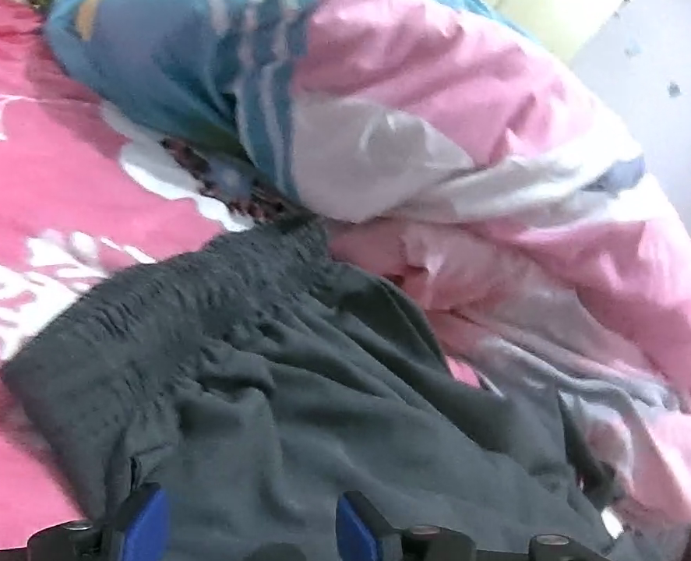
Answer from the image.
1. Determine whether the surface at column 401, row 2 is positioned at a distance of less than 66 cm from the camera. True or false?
True.
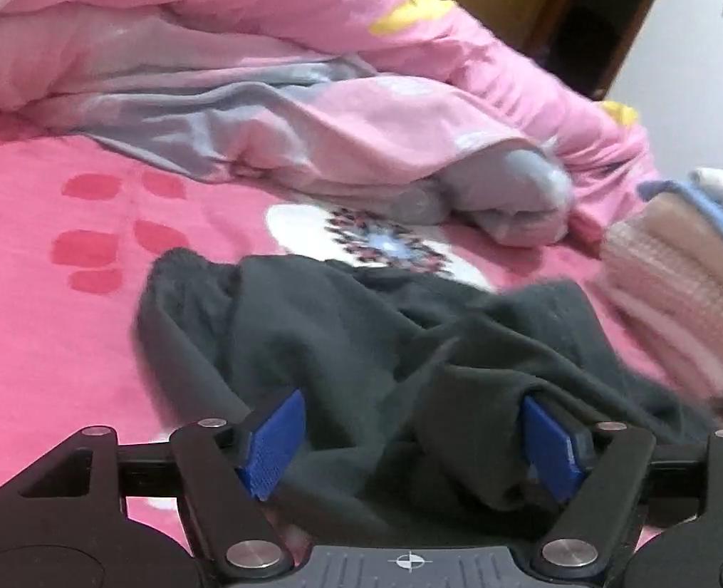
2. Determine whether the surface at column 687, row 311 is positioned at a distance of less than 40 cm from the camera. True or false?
False.
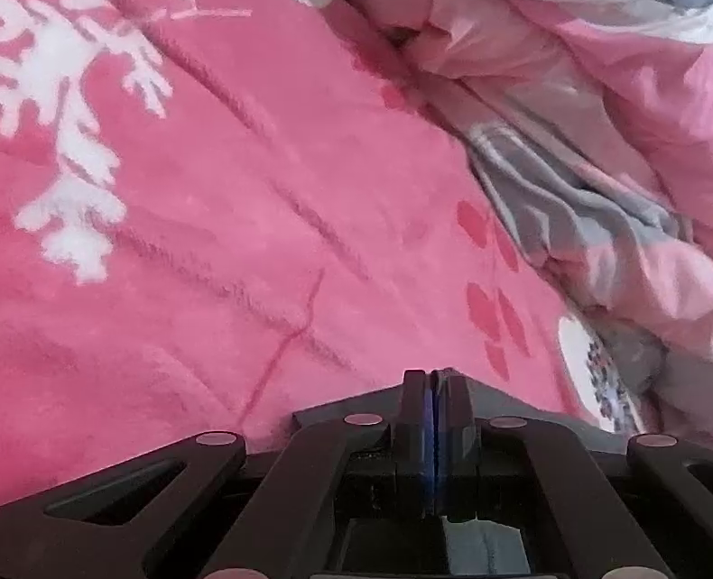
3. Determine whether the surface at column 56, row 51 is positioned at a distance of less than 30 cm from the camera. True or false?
True.
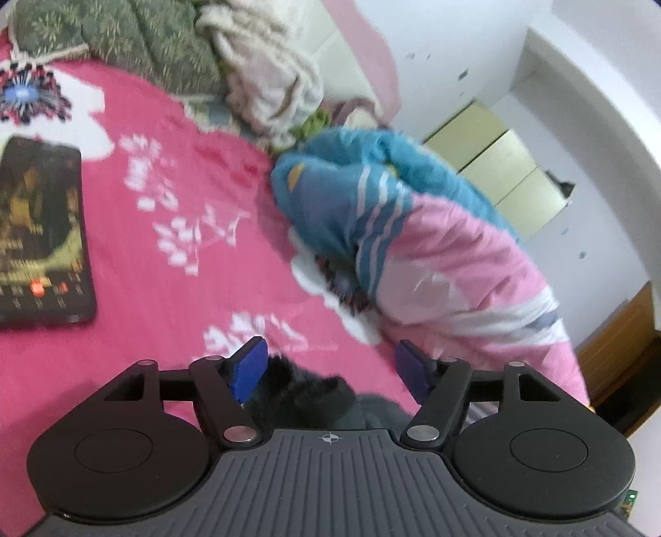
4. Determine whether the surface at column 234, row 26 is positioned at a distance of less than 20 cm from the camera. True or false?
False.
